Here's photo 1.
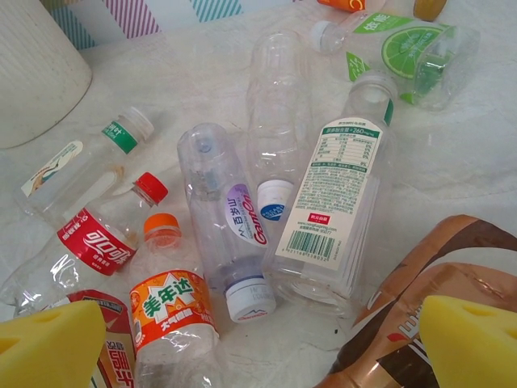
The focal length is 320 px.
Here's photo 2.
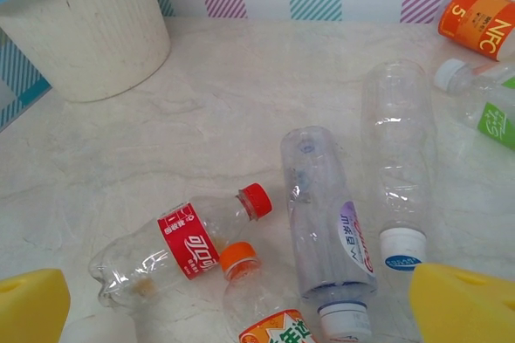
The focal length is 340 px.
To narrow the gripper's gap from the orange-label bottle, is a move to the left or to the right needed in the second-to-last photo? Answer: left
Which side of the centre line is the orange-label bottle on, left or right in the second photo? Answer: right
